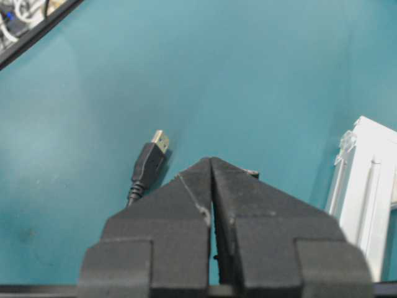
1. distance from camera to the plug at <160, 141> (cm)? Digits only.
25.9
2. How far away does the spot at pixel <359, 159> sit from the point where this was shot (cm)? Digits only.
26.6
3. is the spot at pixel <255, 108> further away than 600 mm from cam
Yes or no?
no
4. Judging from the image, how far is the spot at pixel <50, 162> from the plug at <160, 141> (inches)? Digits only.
2.7
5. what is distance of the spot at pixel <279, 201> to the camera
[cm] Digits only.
9.1
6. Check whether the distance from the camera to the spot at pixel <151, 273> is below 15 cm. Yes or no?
yes
